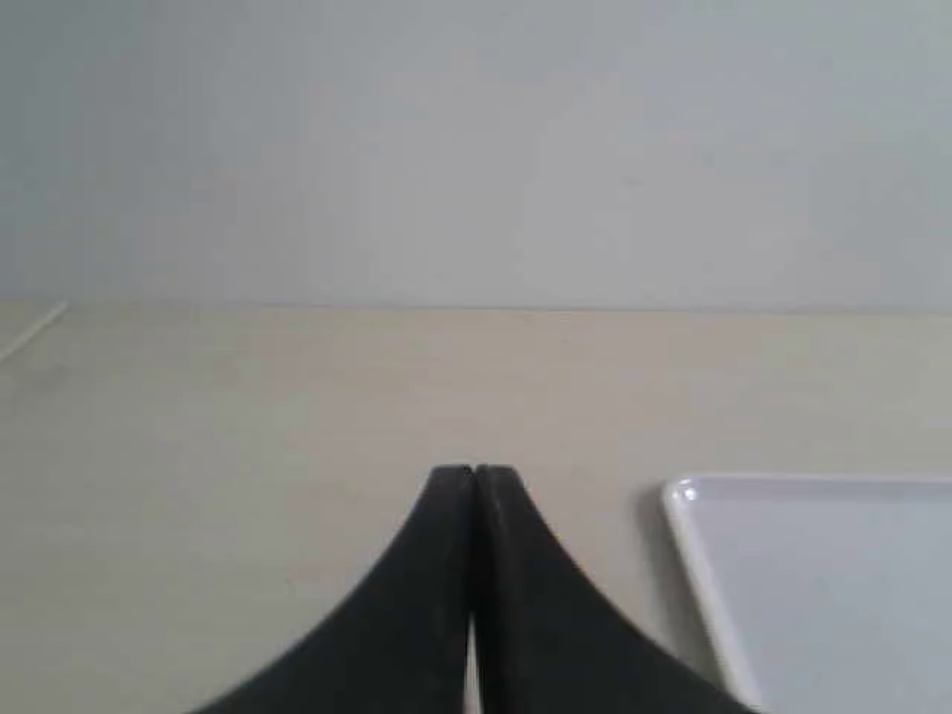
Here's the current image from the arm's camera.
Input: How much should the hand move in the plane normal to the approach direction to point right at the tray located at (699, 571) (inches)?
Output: It's 4.6 inches right and 7.3 inches down.
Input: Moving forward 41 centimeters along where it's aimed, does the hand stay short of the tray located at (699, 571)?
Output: no
